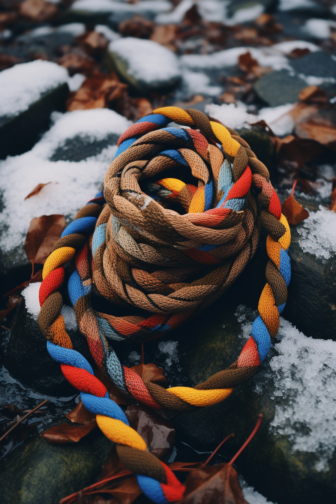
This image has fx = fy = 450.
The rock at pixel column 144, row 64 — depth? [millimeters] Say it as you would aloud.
eight hundred fifteen millimetres
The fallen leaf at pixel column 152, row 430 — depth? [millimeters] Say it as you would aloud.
four hundred fifty-four millimetres
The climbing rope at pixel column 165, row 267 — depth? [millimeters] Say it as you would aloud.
four hundred eighty-eight millimetres
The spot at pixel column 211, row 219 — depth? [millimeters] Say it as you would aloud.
four hundred forty-five millimetres
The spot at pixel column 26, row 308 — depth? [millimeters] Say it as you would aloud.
five hundred nine millimetres
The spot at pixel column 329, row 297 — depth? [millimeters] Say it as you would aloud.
four hundred eighty-five millimetres
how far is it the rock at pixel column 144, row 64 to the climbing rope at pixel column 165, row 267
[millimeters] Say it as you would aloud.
four hundred eighty-three millimetres
